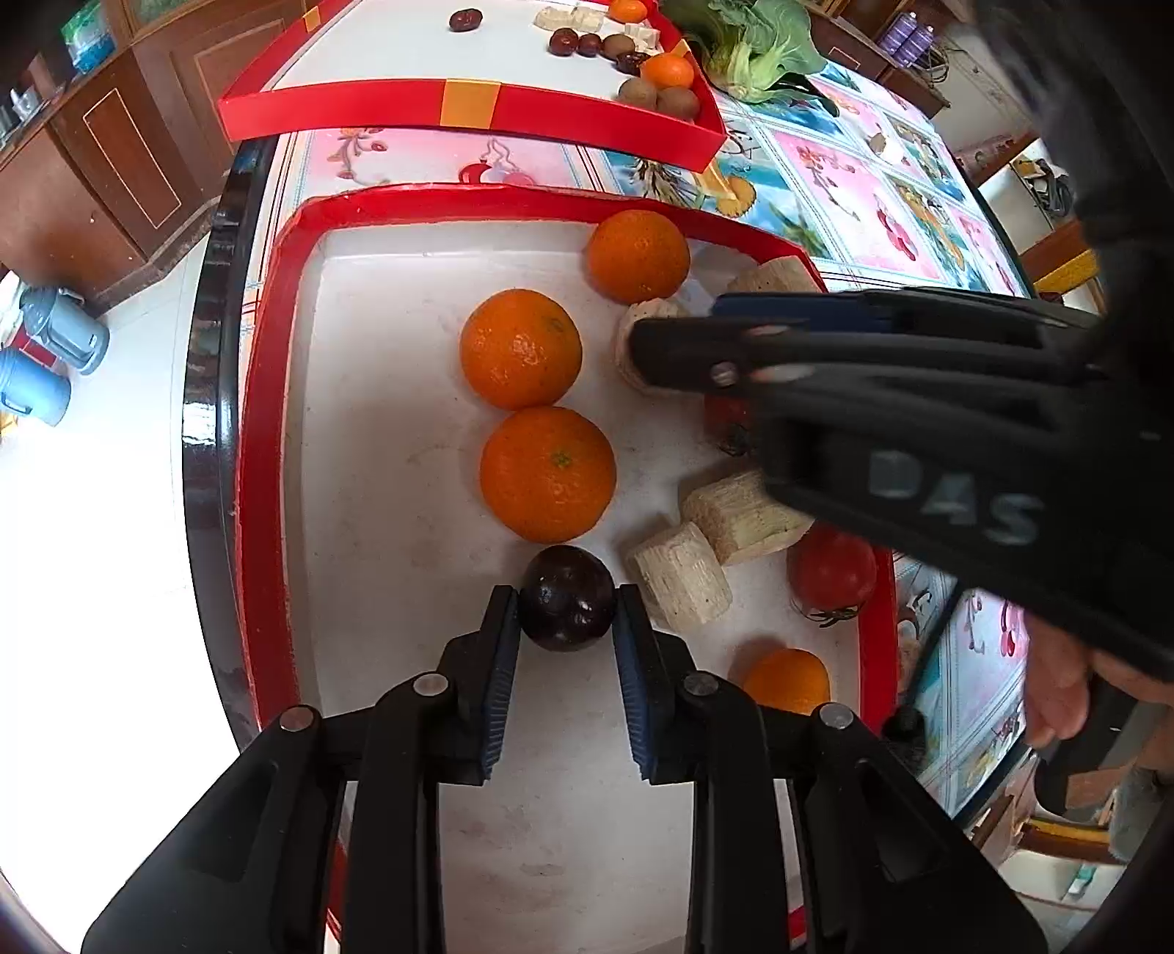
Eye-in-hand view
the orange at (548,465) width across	35 mm
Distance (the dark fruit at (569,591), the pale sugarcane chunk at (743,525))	54 mm
